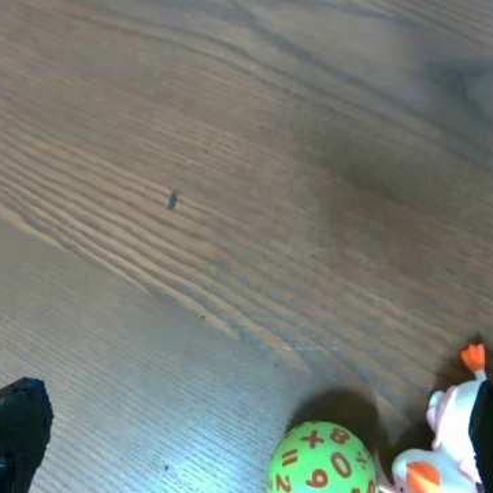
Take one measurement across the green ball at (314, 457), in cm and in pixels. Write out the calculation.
Real size ≈ 5.9 cm
Endpoints: (273, 457), (371, 457)
Size in pixels = 371 − 273 = 98 px
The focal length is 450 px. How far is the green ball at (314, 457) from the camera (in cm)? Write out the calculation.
Depth = focal length × real size ÷ size in pixels = 450 × 5.9 ÷ 98 = 27.1 cm
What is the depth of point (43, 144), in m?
0.383
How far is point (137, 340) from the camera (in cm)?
33.7
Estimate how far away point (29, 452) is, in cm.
9.0
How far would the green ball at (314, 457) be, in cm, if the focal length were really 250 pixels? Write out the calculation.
Depth = focal length × real size ÷ size in pixels = 250 × 5.9 ÷ 98 = 15.1 cm
